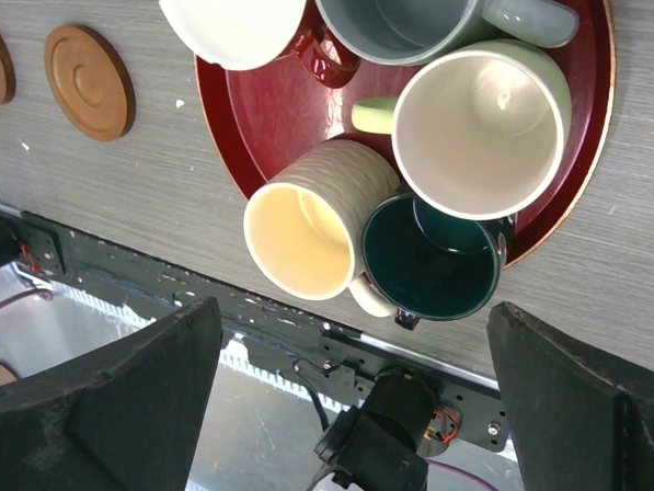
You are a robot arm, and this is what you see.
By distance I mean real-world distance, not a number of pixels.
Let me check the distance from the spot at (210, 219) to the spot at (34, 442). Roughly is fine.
Approximately 18 inches
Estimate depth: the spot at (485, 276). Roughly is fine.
Approximately 12 inches
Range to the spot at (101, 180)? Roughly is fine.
Approximately 22 inches
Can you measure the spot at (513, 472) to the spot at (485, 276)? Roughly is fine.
Approximately 11 inches
